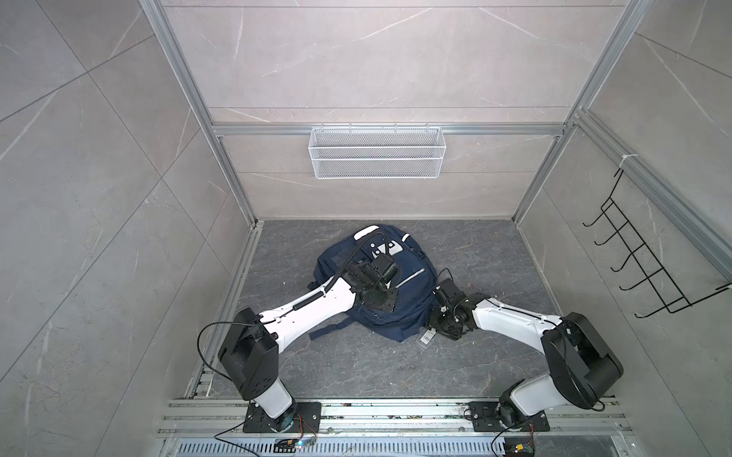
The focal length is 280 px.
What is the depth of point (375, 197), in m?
1.195
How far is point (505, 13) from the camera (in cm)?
71.4
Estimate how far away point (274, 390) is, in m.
0.563
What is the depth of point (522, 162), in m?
1.056
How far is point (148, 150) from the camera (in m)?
0.688
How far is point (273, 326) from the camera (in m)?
0.456
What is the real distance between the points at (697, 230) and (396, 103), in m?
0.780
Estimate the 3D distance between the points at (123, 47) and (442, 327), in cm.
103.9
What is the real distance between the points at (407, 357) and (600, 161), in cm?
83.2
